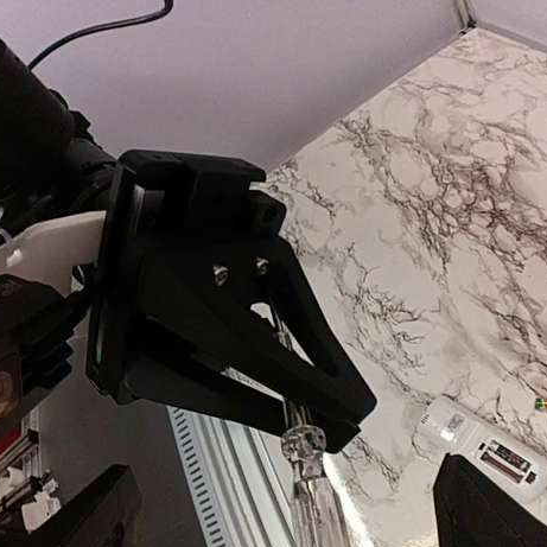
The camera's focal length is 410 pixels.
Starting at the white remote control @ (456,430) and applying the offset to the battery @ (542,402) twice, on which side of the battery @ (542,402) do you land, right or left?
right
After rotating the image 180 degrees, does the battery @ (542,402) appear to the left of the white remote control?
yes
